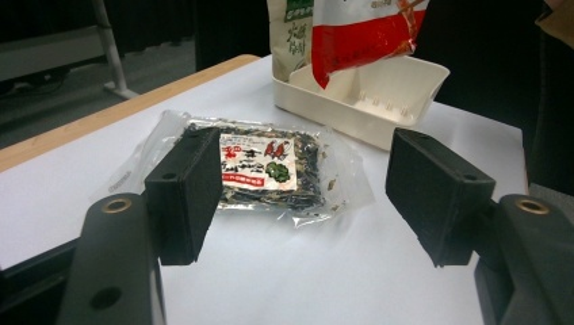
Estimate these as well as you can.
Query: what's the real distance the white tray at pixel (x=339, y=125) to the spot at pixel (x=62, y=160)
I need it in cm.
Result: 34.5 cm
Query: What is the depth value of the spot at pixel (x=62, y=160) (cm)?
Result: 33.2 cm
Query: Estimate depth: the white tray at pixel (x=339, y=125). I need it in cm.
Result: 41.9 cm
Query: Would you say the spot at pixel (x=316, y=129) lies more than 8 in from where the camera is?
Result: yes
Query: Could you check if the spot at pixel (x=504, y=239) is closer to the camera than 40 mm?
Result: no
